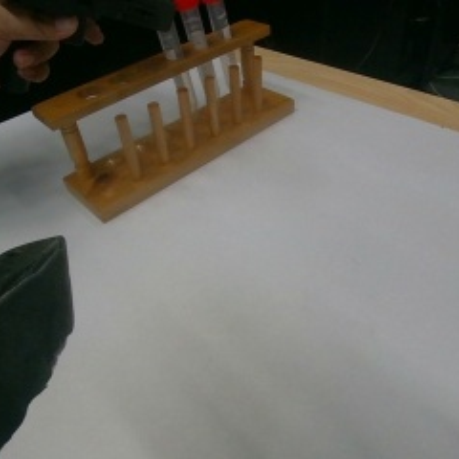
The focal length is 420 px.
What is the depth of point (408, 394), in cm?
22.2
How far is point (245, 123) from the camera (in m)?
0.412
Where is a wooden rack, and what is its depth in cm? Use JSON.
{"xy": [111, 182], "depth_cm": 36.0}
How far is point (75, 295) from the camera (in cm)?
29.1
